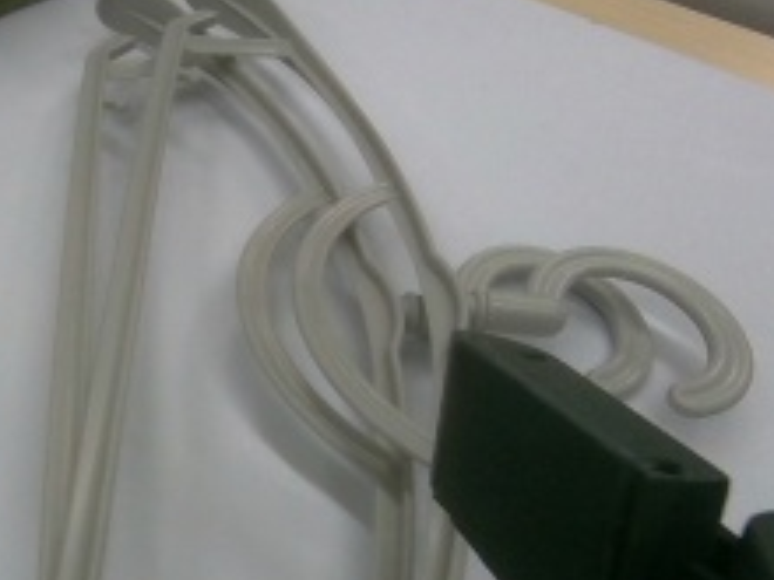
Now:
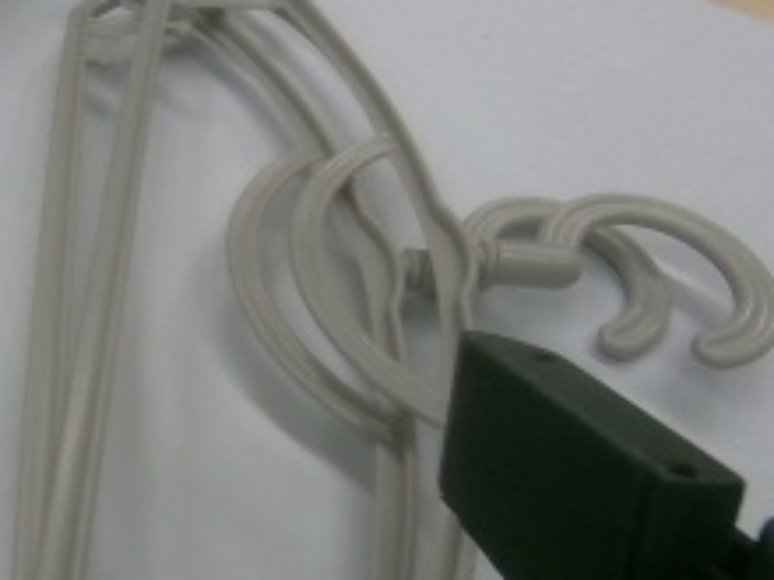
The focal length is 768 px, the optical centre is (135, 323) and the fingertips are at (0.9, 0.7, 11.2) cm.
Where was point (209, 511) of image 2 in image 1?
[217, 540]
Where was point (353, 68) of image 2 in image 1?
[355, 117]
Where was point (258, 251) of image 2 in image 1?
[266, 291]
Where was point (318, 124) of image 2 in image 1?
[322, 171]
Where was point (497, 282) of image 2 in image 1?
[487, 329]
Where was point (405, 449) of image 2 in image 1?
[403, 491]
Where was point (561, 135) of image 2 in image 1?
[552, 187]
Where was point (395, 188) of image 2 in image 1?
[393, 235]
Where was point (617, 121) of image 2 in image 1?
[605, 175]
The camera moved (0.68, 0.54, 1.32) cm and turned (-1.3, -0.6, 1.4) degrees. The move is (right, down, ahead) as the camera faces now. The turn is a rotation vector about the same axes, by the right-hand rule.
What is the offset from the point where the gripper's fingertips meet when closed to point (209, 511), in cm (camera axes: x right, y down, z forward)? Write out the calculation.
In image 1: (217, 540)
Lens distortion: small
Without the rotation = (217, 540) rotated by (1.3, 0.6, -1.4) degrees = (230, 519)
Disparity in x = 230 − 209 = 21 px
Pixels from centre = 230 − 135 = 95 px
Depth = (focal length × move right − pixels from centre × move ahead) ÷ disparity = (768 × 0.68 − 95 × 1.32) ÷ 21 = (522.24 − 125.4) ÷ 21 = 396.84 ÷ 21 = 18.9 cm
Right of the camera = (x − centre x) × depth ÷ focal length = (209 − 135) × 18.9 ÷ 768 = 1.8 cm
Down from the camera = (y − centre y) × depth ÷ focal length = (511 − 323) × 18.9 ÷ 768 = 4.6 cm
Offset = (right, down, depth) − fingertips = (1.8, 4.6, 18.9) − (0.9, 0.7, 11.2) = (0.9, 3.9, 7.7) cm
Would closing now pinch that exact spot? no
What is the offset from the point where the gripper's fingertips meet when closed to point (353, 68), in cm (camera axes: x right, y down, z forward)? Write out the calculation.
In image 1: (355, 117)
Lens distortion: small
Without the rotation = (355, 117) rotated by (1.3, 0.6, -1.4) degrees = (360, 92)
Disparity in y = 92 − 68 = 24 px
Pixels from centre = 92 − 323 = -231 px
Depth = (focal length × move down − pixels from centre × move ahead) ÷ disparity = (768 × 0.54 − (-231) × 1.32) ÷ 24 = (414.72 − (-304.92)) ÷ 24 = 719.64 ÷ 24 = 30.0 cm
Right of the camera = (x − centre x) × depth ÷ focal length = (353 − 135) × 30.0 ÷ 768 = 8.5 cm
Down from the camera = (y − centre y) × depth ÷ focal length = (68 − 323) × 30.0 ÷ 768 = -10.0 cm
Offset = (right, down, depth) − fingertips = (8.5, -10.0, 30.0) − (0.9, 0.7, 11.2) = (7.6, -10.7, 18.8) cm
Would closing now pinch that exact spot? no
